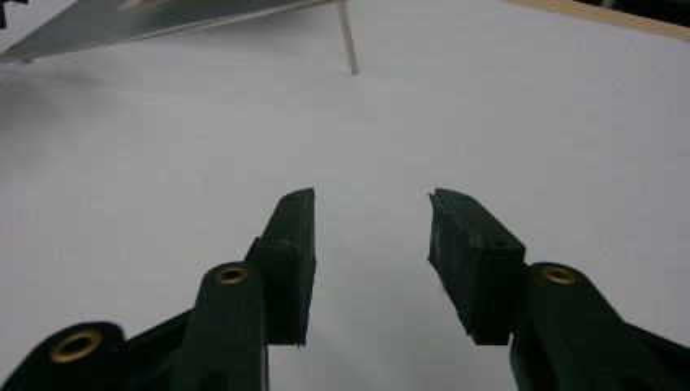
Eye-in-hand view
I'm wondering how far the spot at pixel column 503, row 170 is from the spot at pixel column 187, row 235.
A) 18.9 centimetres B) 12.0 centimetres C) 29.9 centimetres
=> A
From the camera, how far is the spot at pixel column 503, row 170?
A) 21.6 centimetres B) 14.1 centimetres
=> A
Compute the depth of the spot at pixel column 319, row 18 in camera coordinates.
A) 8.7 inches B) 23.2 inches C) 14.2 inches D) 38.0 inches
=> C
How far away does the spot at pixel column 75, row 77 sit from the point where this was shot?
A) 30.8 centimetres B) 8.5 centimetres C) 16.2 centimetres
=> A
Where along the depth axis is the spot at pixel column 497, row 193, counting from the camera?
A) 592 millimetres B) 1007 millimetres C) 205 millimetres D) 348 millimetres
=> C
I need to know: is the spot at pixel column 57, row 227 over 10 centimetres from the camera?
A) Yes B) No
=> A
